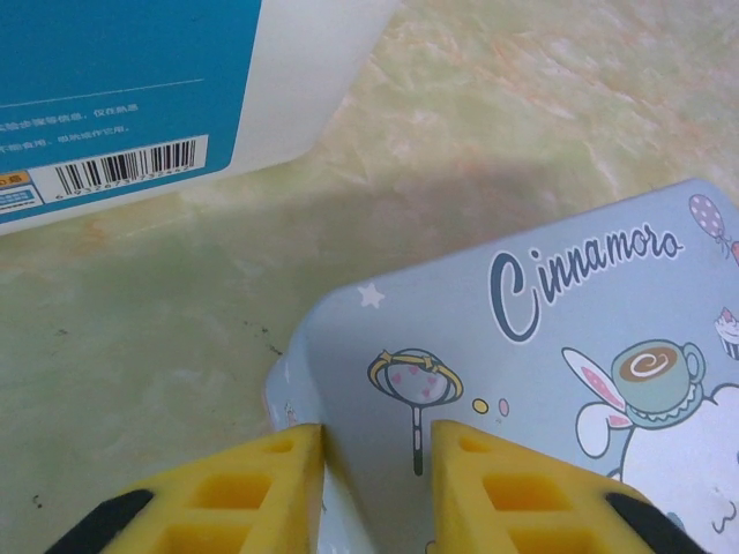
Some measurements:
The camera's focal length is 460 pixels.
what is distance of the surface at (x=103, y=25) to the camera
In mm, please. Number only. 87
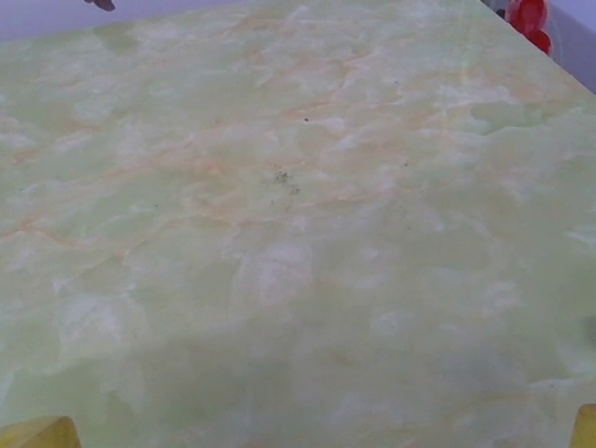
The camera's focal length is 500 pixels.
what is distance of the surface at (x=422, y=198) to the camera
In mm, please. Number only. 231
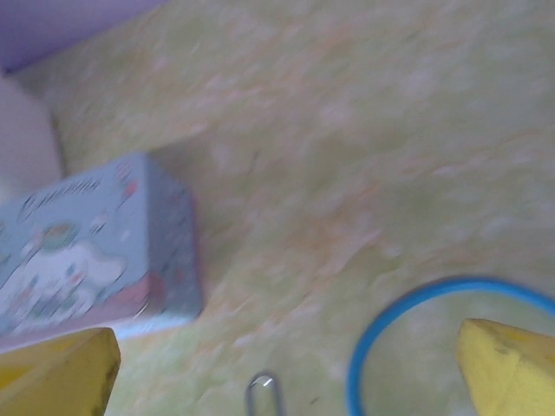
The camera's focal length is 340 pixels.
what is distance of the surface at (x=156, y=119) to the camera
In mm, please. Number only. 384
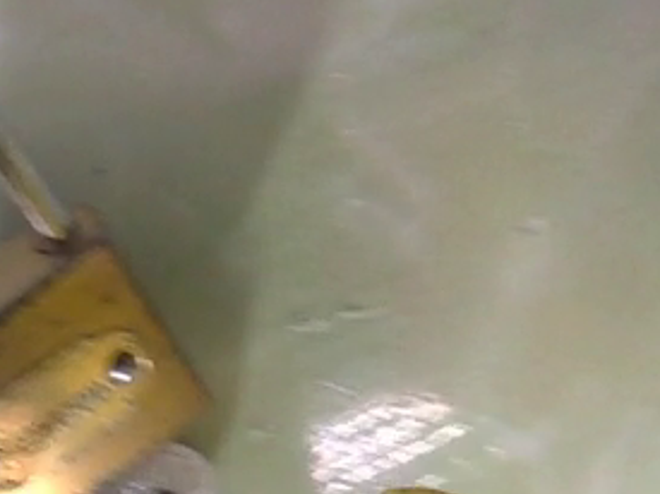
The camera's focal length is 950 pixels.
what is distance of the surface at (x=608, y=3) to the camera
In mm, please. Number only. 132
